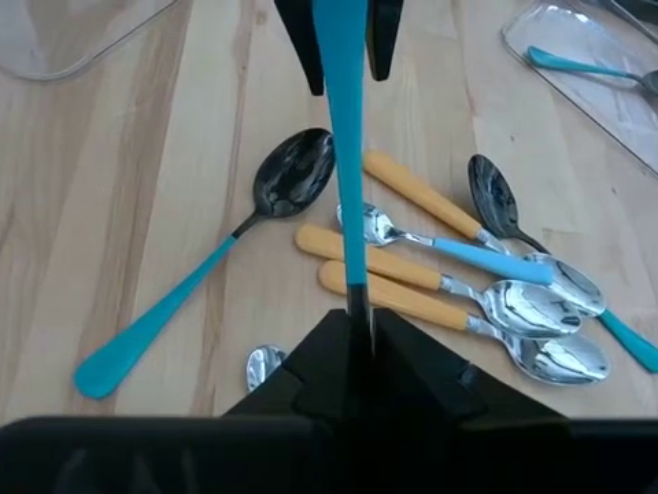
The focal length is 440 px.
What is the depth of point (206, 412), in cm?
22.4
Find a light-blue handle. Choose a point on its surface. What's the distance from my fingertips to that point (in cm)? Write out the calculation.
Where the fingertips would meet: pixel (357, 324), depth ≈ 10.9 cm
Light-blue handle: pixel (103, 369), depth ≈ 21.7 cm
Forward = object depth - fingertip depth = 21.7 - 10.9 = 10.8 cm
Right of the fingertips ≈ -11.5 cm
Down from the fingertips ≈ 4.1 cm
Distance = √(forward² + right² + down²) = √(10.8² + (-11.5)² + 4.1²) = 16.3 cm
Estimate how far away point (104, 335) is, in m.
0.226
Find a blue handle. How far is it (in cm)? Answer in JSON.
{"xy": [639, 347], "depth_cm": 31.0}
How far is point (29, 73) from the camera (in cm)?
27.6
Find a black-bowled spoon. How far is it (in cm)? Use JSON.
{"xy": [295, 169], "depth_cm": 27.5}
